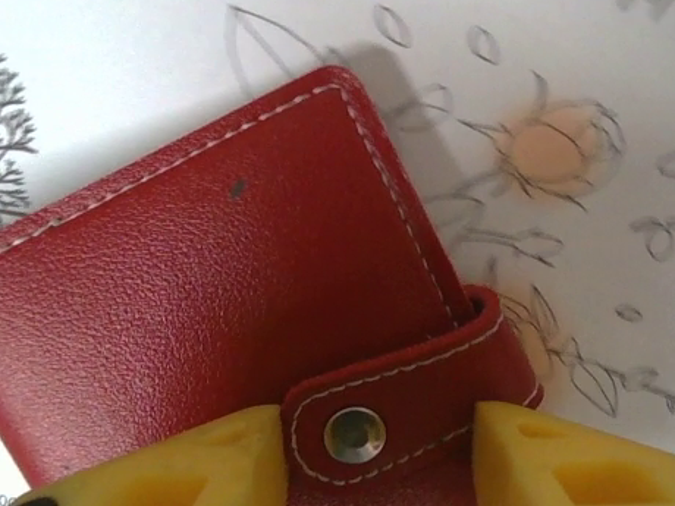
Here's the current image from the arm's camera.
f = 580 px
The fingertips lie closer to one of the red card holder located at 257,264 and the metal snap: the metal snap.
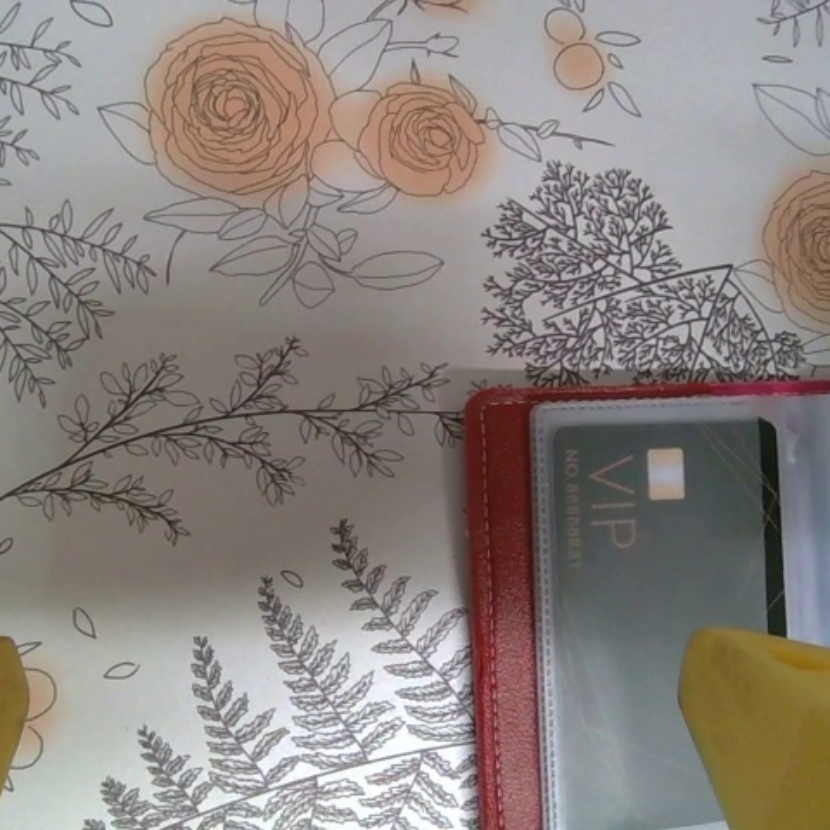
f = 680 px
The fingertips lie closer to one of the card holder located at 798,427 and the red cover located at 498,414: the red cover.
